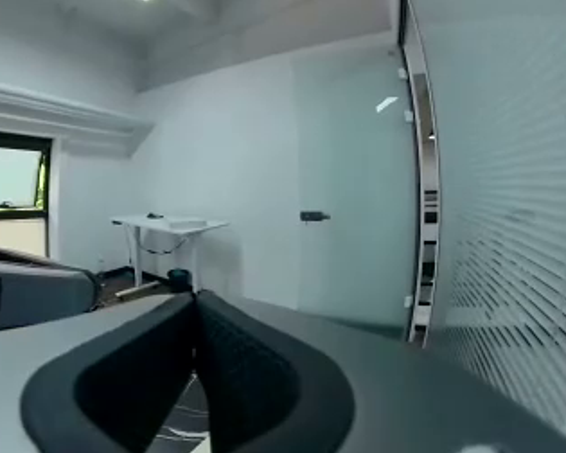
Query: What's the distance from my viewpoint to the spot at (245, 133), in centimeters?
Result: 244.4 centimeters
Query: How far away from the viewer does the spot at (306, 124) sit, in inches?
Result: 84.7 inches
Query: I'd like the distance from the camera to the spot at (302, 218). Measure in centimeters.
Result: 222.4 centimeters
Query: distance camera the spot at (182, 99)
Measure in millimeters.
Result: 2662 millimeters
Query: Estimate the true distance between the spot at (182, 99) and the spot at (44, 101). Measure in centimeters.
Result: 148.8 centimeters
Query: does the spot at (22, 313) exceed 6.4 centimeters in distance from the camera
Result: yes
